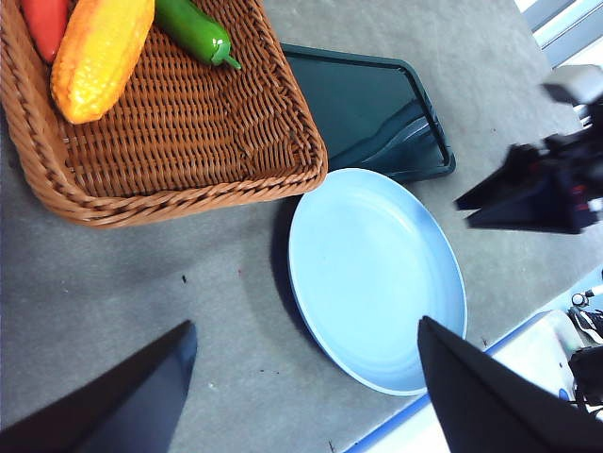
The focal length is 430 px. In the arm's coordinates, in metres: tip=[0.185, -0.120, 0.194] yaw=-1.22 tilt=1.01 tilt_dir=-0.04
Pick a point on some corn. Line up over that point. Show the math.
Corn: pixel (105, 35)
Where the gripper would land: (155, 414)
Offset right in the image ≈ -0.085 m
Offset up in the image ≈ 0.202 m
Image right, in the arm's axes = (cos(yaw), sin(yaw)) = (cos(-1.22), sin(-1.22)) = (0.344, -0.939)
Image up, in the arm's axes = (-sin(yaw), cos(yaw)) = (0.939, 0.344)
Move = offset right × image right + offset up × image up = -0.085 × (0.344, -0.939) + 0.202 × (0.939, 0.344) = (0.160, 0.149) m
Goal = tip + move = (0.185, -0.120) + (0.160, 0.149) = (0.345, 0.029) m
Length of the move = √(0.160² + 0.149²) = 0.219 m
Already lined up (within 0.02 m)? 0.219 ≥ 0.02, so no
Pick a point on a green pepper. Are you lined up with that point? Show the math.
Green pepper: pixel (195, 32)
Where the gripper would land: (155, 414)
Offset right in the image ≈ -0.031 m (as if seen from straight overhead; perspective puts the point's pixel right of the landing spot)
Offset up in the image ≈ 0.265 m
Image right, in the arm's axes = (cos(yaw), sin(yaw)) = (cos(-1.22), sin(-1.22)) = (0.344, -0.939)
Image up, in the arm's axes = (-sin(yaw), cos(yaw)) = (0.939, 0.344)
Move = offset right × image right + offset up × image up = -0.031 × (0.344, -0.939) + 0.265 × (0.939, 0.344) = (0.238, 0.120) m
Goal = tip + move = (0.185, -0.120) + (0.238, 0.120) = (0.423, 0.000) m
Length of the move = √(0.238² + 0.120²) = 0.267 m
Lined up (within 0.02 m)? 0.267 ≥ 0.02, so no
